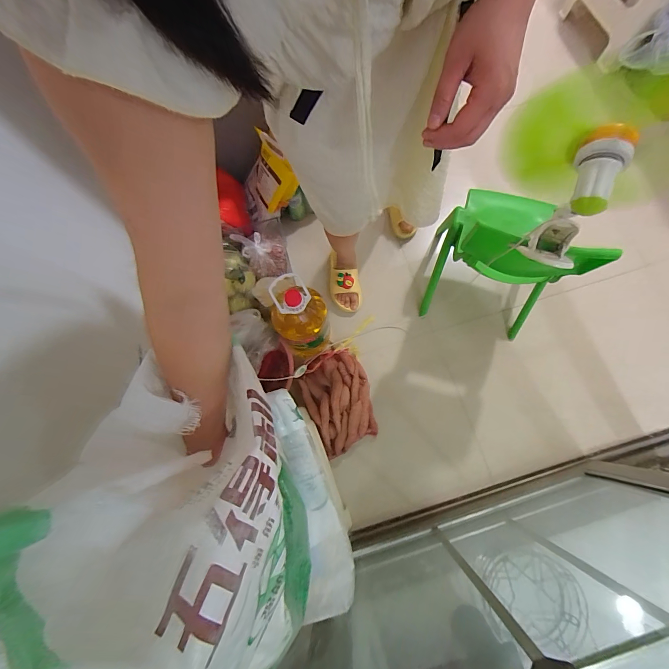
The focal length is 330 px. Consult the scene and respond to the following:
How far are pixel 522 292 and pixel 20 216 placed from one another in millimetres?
1360

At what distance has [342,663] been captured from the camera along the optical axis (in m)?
0.554

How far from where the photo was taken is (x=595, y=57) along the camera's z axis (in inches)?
54.50

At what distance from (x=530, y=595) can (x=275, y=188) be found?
1442 millimetres

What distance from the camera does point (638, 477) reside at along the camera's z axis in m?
0.982

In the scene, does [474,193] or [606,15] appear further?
[606,15]

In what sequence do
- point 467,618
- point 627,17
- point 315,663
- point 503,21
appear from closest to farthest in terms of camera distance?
point 503,21
point 315,663
point 467,618
point 627,17

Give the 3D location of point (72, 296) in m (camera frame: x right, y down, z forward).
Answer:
(-0.573, -0.084, 0.732)

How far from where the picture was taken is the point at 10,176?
594 millimetres

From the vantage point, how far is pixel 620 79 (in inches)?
53.11

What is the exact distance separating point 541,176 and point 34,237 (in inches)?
73.71

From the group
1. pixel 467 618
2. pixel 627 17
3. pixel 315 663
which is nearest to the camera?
pixel 315 663

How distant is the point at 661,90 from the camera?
1300 millimetres

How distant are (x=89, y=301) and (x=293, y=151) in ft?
1.911

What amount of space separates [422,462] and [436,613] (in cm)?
39.3

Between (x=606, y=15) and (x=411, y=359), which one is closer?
(x=411, y=359)

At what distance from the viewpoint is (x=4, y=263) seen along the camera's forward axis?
0.562m

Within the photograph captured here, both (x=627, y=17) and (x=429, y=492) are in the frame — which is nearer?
(x=429, y=492)

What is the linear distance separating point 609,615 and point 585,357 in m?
0.733

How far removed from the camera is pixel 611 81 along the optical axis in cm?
137.9

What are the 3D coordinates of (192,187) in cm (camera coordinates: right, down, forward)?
(-11.1, -11.4, 26.1)

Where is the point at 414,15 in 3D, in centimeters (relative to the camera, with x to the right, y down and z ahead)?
(6.8, -27.2, 28.5)

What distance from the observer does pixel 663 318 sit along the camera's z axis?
142.4cm
